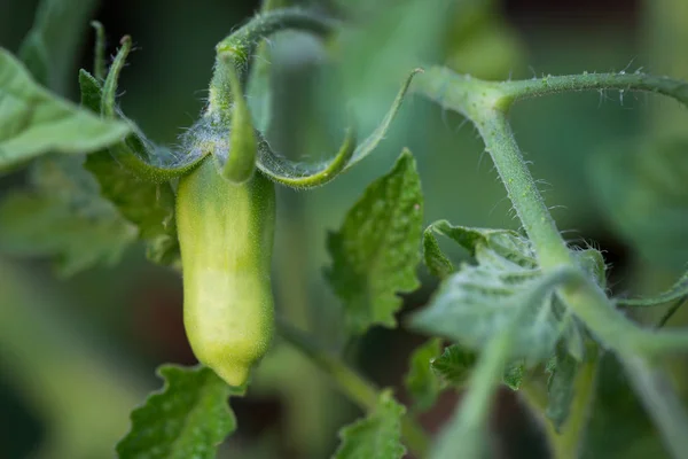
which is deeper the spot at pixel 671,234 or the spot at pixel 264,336 spot at pixel 671,234
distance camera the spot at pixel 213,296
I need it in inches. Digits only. 6.9
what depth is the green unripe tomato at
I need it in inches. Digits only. 6.9
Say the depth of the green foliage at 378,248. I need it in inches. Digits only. 7.9
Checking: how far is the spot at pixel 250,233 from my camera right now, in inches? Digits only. 7.0
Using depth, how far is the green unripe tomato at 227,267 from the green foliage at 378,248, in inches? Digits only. 1.3
